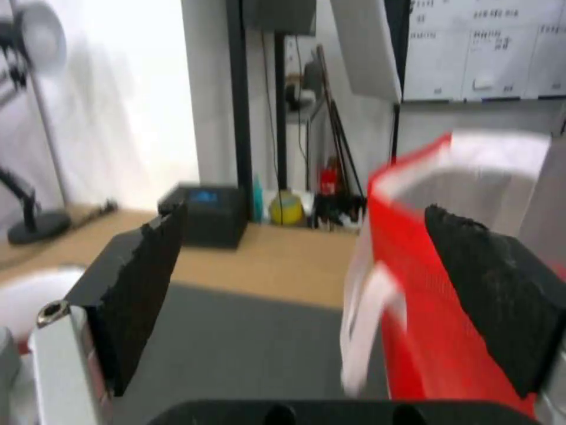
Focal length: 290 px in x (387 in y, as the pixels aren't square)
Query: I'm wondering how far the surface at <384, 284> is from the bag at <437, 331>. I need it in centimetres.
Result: 3.8 centimetres
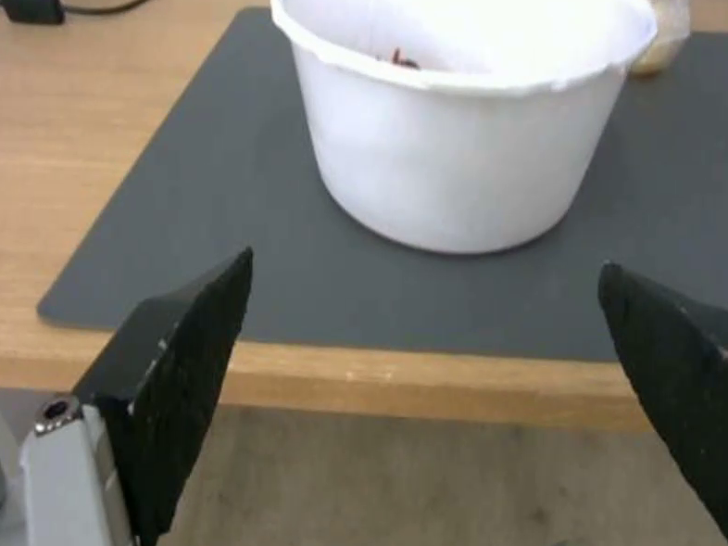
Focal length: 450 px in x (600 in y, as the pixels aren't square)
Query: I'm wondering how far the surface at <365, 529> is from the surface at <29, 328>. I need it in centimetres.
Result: 85.8 centimetres
